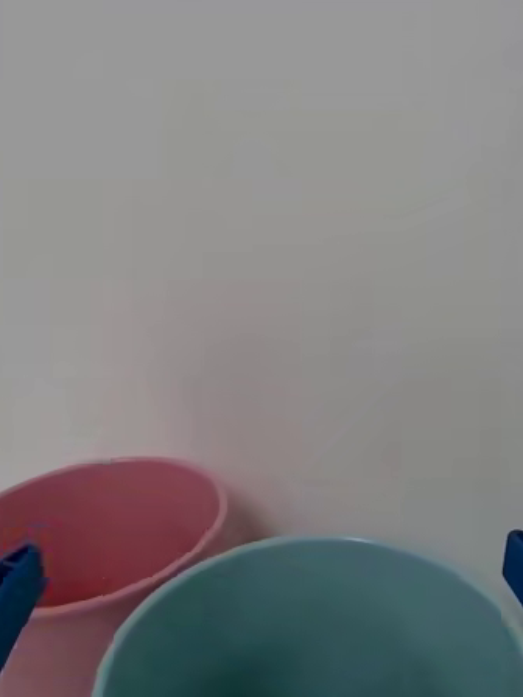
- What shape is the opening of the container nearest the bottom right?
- Its opening is round.
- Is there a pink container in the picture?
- Yes, there is a pink container on the left side.
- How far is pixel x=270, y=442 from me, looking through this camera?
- The camera is 35.6 cm from pixel x=270, y=442.
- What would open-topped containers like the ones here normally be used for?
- Holding or storing things
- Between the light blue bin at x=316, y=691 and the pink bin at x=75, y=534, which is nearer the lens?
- The nearer one is the light blue bin.
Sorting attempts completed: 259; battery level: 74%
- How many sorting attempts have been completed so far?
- 259 attempts
